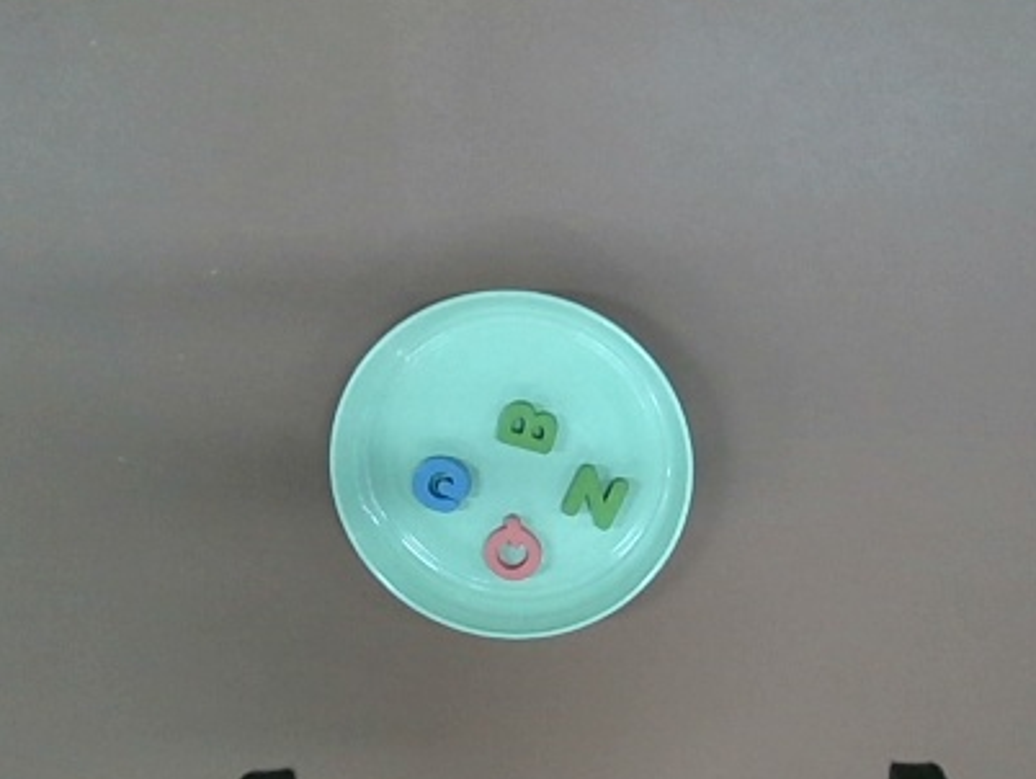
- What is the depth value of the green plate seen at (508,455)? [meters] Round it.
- It's 0.57 meters away.
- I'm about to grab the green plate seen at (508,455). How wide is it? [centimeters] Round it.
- Probably around 20 centimeters.
